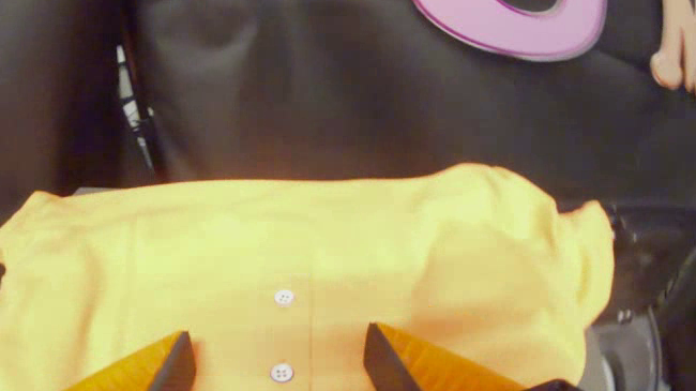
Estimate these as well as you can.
The 3D distance between point (x=311, y=51) and point (x=179, y=289) comes to 34 cm.
Checking point (x=366, y=13) against point (x=518, y=373), the farther from the camera turns out to be point (x=366, y=13).
Comparing point (x=217, y=306) with point (x=149, y=162), the object at greater depth is point (x=149, y=162).
Ranking point (x=179, y=289) and point (x=427, y=71) by depth, the farther comes out as point (x=427, y=71).
